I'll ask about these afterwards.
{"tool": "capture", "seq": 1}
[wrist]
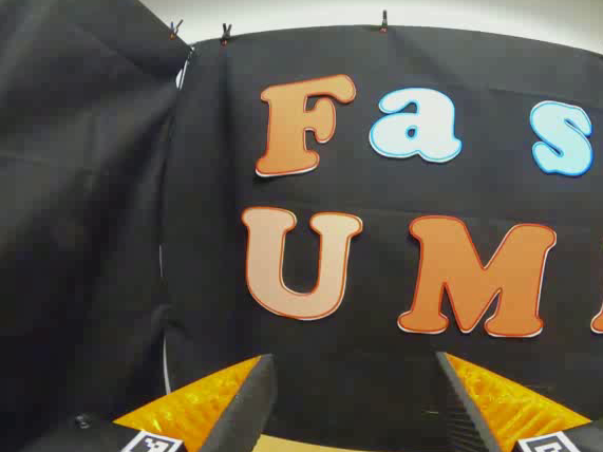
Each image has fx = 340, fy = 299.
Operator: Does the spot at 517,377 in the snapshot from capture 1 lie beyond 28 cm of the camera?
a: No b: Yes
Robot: b
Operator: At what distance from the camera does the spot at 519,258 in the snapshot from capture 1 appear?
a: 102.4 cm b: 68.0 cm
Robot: b
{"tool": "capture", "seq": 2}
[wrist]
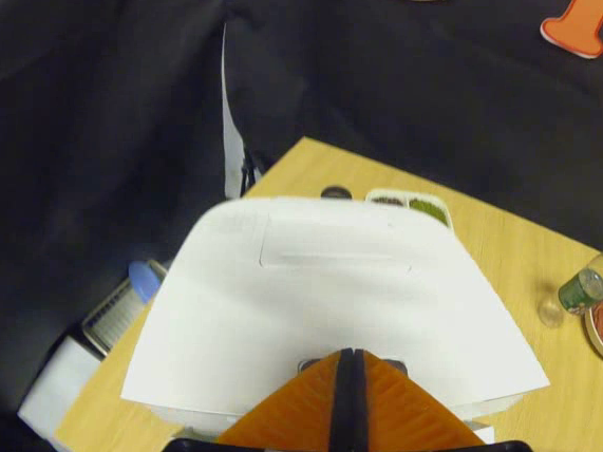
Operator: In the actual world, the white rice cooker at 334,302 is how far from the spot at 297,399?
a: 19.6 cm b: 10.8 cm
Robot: b
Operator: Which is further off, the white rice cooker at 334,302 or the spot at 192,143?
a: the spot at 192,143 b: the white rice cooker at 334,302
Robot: a
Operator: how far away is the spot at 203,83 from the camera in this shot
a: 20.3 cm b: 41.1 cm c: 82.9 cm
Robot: c
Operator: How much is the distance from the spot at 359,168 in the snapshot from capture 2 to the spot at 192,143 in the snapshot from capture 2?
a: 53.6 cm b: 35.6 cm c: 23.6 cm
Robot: a
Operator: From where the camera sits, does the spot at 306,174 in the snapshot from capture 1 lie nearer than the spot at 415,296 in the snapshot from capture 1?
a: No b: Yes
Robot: a
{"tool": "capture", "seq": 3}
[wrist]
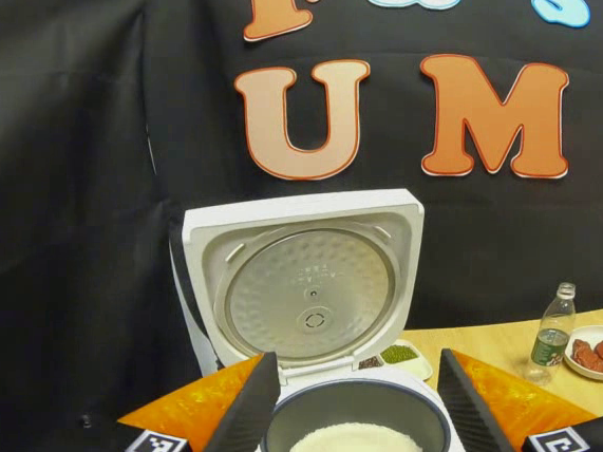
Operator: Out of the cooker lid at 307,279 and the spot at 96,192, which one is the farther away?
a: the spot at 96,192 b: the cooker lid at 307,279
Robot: a
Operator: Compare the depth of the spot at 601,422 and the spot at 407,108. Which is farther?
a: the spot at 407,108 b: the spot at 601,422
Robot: a
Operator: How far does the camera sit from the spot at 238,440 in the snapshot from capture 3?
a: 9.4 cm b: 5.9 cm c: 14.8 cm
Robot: a
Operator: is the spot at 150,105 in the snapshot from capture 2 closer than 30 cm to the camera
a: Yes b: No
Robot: b
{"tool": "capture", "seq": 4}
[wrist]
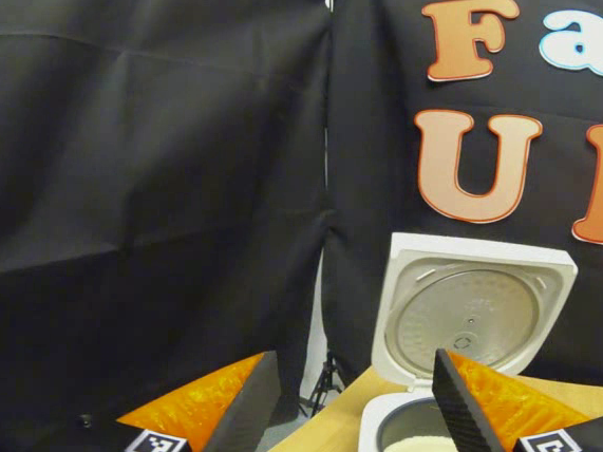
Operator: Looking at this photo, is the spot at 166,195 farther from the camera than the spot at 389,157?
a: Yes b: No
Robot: b
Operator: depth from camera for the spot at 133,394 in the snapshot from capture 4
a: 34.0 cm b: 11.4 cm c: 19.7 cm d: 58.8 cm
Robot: d
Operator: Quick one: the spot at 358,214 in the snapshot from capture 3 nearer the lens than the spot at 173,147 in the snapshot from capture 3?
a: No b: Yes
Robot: b
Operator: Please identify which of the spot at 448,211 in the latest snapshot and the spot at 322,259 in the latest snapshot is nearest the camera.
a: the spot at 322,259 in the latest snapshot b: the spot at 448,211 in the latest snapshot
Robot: b
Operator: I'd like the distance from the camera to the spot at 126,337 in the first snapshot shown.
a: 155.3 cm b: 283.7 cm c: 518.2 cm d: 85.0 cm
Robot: d
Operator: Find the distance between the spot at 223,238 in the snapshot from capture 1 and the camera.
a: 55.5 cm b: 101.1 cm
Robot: b
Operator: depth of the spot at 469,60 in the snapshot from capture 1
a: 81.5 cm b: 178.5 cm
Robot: a
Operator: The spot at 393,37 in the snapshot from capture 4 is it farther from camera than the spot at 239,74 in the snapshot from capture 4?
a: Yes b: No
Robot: a
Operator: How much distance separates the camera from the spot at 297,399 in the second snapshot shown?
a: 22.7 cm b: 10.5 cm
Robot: b
